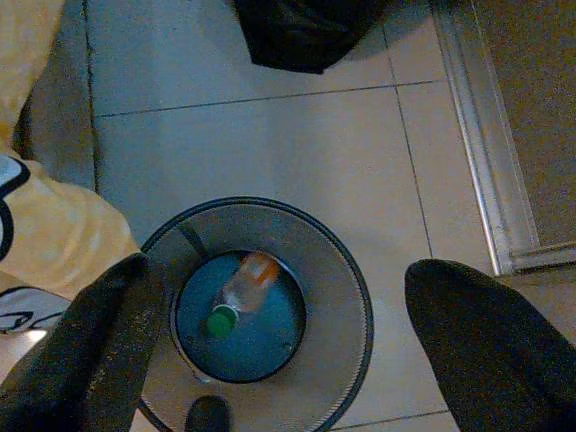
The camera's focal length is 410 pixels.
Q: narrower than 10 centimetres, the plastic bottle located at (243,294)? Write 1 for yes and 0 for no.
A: 1
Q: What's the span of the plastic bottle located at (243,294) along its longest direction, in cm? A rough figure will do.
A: Maybe 15 centimetres.
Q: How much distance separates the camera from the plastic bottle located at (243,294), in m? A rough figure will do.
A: About 0.63 metres from the camera.
